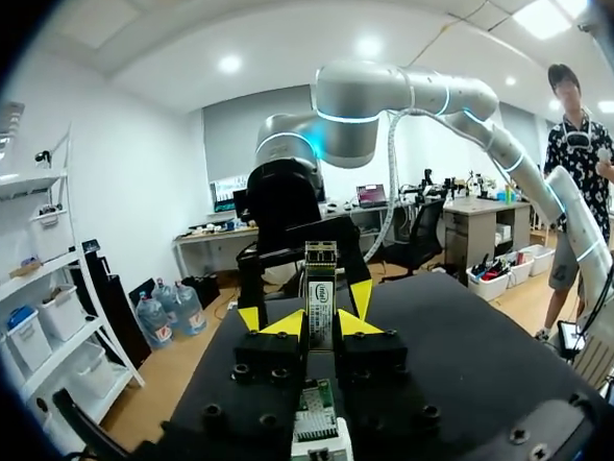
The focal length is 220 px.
Prompt: Estimate depth: the surface at (451, 269). (in m) Just the number.
Response: 1.55

Prompt: So is the surface at (489, 212) further from the camera than 0.8 m, would you say?
Response: yep

Prompt: For the surface at (171, 209) and the module near (320, 281), whose distance to the camera is larger?
Response: surface at (171, 209)

